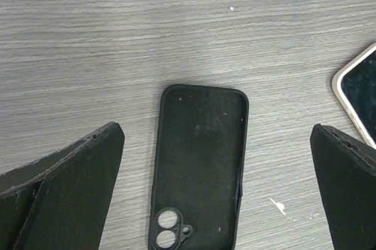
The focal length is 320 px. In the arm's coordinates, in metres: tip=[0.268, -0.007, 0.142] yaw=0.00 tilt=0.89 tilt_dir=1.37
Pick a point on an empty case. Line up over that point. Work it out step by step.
Empty case: pixel (199, 170)
Going straight down, the gripper lands at: (187, 109)
Gap right in the picture: about 0.010 m
Gap up in the picture: about -0.054 m
Picture right, in the arm's axes = (cos(yaw), sin(yaw)) = (cos(0.00), sin(0.00)) = (1.000, 0.000)
Picture up, in the arm's axes = (-sin(yaw), cos(yaw)) = (0.000, 1.000)
Move = gap right * picture right + gap up * picture up = 0.010 * (1.000, 0.000) + (-0.054) * (0.000, 1.000) = (0.010, -0.054) m
Goal = tip + move = (0.268, -0.007) + (0.010, -0.054) = (0.278, -0.061) m
Length of the move = sqrt(0.010^2 + (-0.054)^2) = 0.055 m
Lined up already (within 0.02 m)? 0.055 >= 0.02, so no
